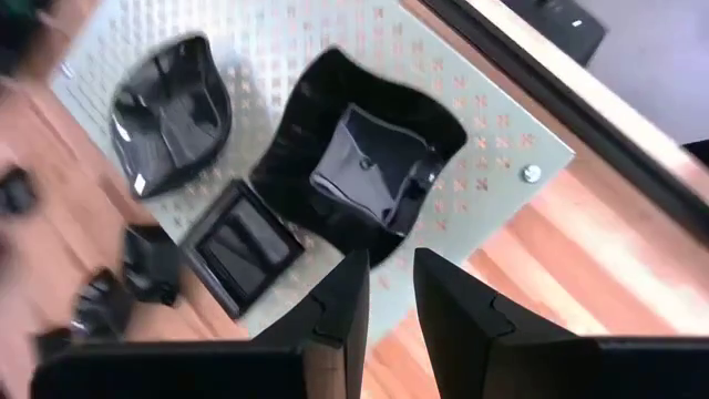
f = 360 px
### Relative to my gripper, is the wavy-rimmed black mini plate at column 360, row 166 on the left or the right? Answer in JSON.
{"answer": "left"}

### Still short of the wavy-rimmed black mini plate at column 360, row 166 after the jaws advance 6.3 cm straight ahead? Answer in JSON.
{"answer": true}

